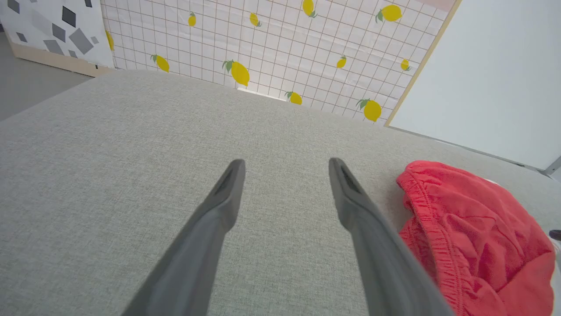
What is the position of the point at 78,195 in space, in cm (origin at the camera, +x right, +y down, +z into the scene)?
(-17.7, 4.1, 18.3)

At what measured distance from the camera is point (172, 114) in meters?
0.301

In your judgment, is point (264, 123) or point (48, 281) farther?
point (264, 123)

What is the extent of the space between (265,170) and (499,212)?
239 millimetres

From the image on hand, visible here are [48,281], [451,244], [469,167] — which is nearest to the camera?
[48,281]

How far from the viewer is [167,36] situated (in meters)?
0.844

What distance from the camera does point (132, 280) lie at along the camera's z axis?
0.477 ft

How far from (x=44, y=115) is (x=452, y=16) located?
1075 mm

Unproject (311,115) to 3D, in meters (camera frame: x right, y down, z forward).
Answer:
(0.062, -0.064, 0.404)

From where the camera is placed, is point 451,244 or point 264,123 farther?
point 264,123

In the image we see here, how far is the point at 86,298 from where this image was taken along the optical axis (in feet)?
0.435

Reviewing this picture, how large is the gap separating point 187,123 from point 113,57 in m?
0.948

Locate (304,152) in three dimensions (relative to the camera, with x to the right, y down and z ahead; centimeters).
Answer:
(3.5, 0.3, 29.3)

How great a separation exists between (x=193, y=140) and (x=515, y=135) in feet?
5.345

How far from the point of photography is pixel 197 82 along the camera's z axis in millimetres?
416

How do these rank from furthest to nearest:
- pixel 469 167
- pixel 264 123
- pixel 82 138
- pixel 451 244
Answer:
pixel 469 167
pixel 264 123
pixel 82 138
pixel 451 244

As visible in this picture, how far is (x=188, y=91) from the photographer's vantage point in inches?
14.52

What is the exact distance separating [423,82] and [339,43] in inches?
20.30

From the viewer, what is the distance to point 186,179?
0.218 m

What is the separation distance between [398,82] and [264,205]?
2.831 ft

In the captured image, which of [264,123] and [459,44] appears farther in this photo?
[459,44]

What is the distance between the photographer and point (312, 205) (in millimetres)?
225

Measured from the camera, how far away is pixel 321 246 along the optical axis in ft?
0.632
